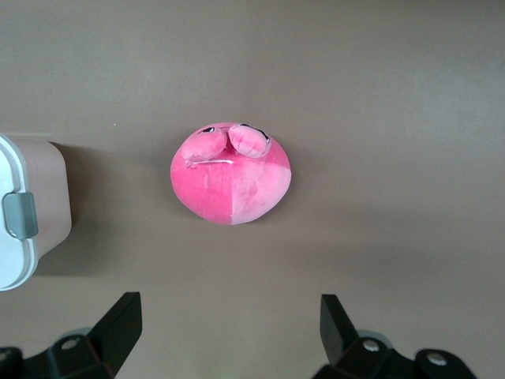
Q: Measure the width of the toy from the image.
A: Roughly 15.6 centimeters.
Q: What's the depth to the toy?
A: Roughly 40.5 centimeters.
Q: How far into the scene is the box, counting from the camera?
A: Roughly 41.4 centimeters.
